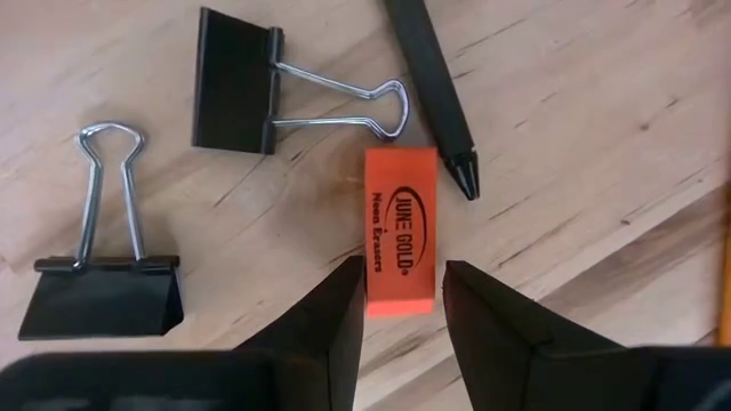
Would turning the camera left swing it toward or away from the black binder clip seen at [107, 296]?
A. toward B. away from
A. toward
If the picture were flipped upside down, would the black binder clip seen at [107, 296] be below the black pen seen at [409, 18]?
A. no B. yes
A. no
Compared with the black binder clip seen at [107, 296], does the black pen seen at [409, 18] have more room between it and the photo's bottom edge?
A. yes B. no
A. yes
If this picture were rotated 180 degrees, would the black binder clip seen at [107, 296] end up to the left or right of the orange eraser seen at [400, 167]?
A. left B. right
B. right
